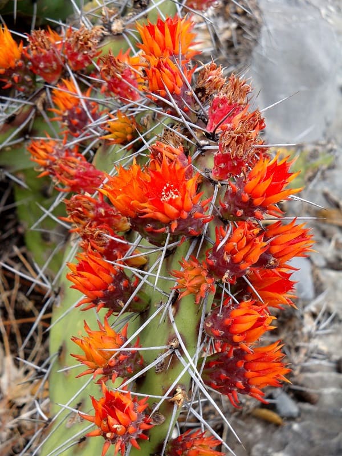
- what's the real distance the orange flower at (158, 196) to the gray rock at (303, 278)
I need it in m. A rough figure will do.
- approximately 0.27 m
- how far between the point at (121, 354) and the point at (162, 354)
I need it in m. A rough figure will do.
- approximately 0.02 m
- Report the depth value at the point at (162, 354). I need it in m. A rough figure will do.
- approximately 0.33 m
- Please give distance of the point at (43, 129) from the point at (93, 350). I need it in m. A rough figure will do.
- approximately 0.20 m
- How far away does the orange flower at (158, 196) sit from the point where this was shot? I need it in m. A rough figure will do.
- approximately 0.31 m
